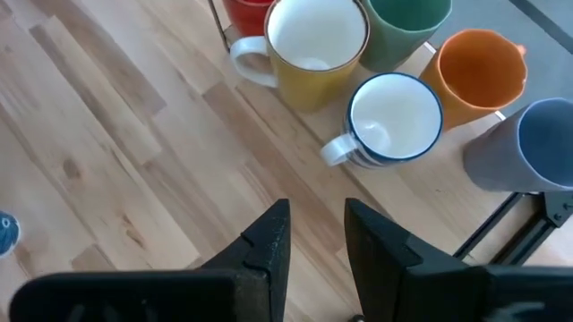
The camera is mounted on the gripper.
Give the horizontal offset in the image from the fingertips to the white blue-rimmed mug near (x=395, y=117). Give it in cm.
Estimate: 10.1 cm right.
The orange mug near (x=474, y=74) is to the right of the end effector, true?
yes
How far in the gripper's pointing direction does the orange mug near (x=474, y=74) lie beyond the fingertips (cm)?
24.7 cm from the fingertips.
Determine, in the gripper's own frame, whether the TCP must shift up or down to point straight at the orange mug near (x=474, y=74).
It's up in the gripper's frame.
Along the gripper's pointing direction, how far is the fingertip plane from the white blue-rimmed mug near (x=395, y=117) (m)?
0.217 m or so.
